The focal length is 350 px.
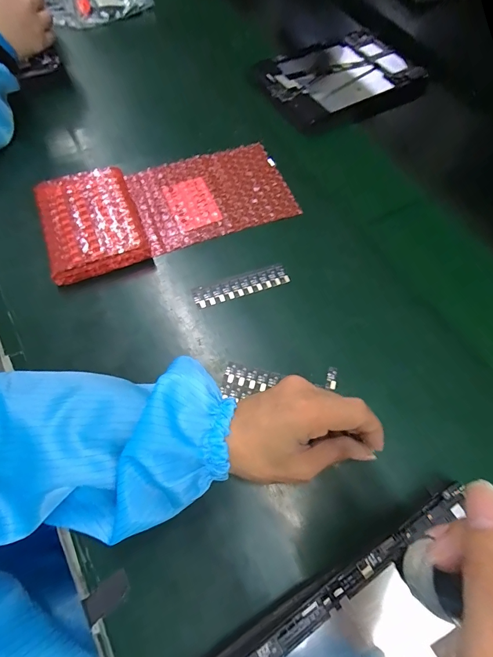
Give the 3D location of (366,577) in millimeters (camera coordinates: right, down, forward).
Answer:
(81, 170, 236)

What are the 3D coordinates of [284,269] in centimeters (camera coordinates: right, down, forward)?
(4.0, -6.2, 36.5)

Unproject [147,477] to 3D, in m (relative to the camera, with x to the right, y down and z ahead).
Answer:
(-0.069, 0.104, 0.242)

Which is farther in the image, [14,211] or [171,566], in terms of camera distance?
[14,211]

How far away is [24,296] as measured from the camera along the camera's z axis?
34.6cm

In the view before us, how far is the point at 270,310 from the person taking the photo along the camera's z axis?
1.142 ft

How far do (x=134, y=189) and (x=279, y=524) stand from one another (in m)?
0.378

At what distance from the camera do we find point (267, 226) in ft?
1.289

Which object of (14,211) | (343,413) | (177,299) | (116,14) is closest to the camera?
(343,413)

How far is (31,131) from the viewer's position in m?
0.464

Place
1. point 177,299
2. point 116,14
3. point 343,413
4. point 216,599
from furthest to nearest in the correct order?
point 116,14 → point 177,299 → point 216,599 → point 343,413

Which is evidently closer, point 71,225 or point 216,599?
point 216,599

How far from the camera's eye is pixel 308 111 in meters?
0.476

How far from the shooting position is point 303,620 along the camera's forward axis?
22.8 cm

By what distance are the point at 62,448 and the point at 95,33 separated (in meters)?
0.666

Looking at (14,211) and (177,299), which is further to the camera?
(14,211)

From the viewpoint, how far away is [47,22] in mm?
465

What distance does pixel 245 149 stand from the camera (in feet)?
1.431

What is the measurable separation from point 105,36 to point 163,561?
77.9 cm

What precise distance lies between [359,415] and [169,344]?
18.6 centimetres

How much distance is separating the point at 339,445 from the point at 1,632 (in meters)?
0.257

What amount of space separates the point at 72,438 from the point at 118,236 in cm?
20.0

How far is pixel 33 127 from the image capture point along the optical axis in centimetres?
46.7
